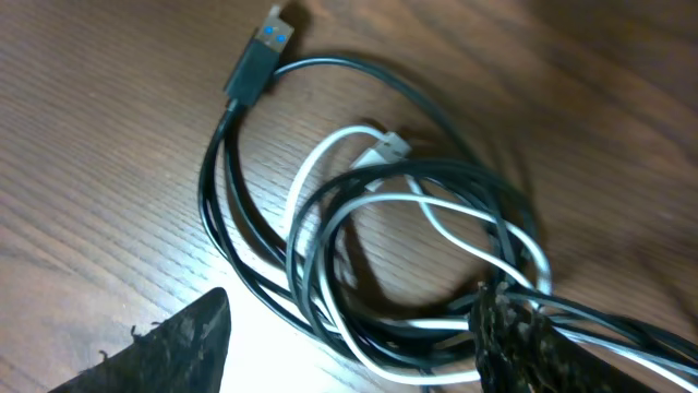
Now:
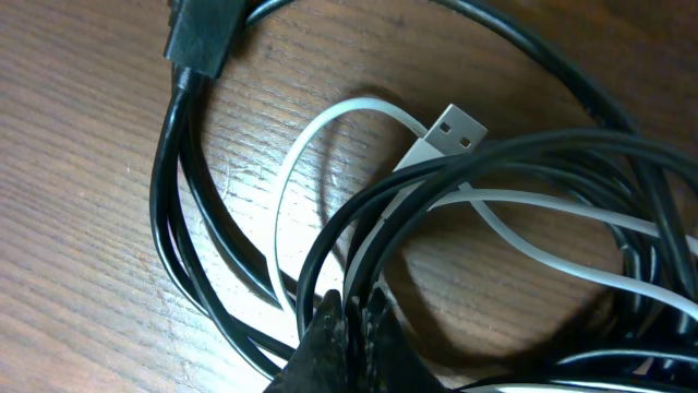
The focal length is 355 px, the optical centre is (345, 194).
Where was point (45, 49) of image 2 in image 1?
[164, 81]
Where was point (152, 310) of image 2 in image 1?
[202, 263]
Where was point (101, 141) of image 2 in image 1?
[189, 141]
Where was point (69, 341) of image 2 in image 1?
[135, 284]
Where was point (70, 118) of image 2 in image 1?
[171, 125]
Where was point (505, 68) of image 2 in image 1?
[449, 117]
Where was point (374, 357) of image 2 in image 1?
on the gripper
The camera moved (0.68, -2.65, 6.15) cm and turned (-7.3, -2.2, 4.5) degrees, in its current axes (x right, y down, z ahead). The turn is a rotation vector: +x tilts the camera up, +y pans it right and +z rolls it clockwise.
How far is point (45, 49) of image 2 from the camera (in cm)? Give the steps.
In image 1: (164, 81)
Lens distortion: small
Corrected for the turn = (164, 81) rotated by (7.3, 2.2, -4.5) degrees = (163, 46)
Shift in x = 163 - 45 = 118 px
Pixels from centre = 163 - 345 = -182 px
Depth = (focal length * move right - pixels from centre * move ahead) / shift = (355 * 0.68 - (-182) * 6.15) / 118 = (241.4 - (-1119.3)) / 118 = 1360.7 / 118 = 11.5 cm
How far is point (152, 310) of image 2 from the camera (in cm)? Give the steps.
In image 1: (202, 263)
Lens distortion: small
Corrected for the turn = (202, 263) rotated by (7.3, 2.2, -4.5) degrees = (224, 226)
Shift in y = 226 - 310 = -84 px
Pixels from centre = 226 - 194 = 32 px
Depth = (focal length * move down - pixels from centre * move ahead) / shift = (355 * (-2.65) - 32 * 6.15) / (-84) = (-940.75 - 196.8) / (-84) = -1137.55 / (-84) = 13.5 cm
